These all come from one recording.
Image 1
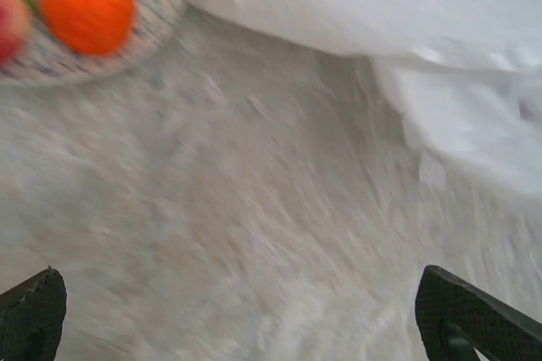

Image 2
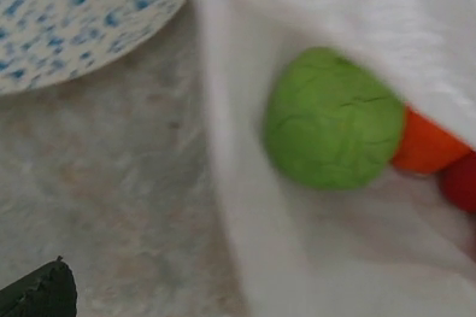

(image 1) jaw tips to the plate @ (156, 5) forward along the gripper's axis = 25.6 centimetres
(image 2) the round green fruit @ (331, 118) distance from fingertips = 11.8 centimetres
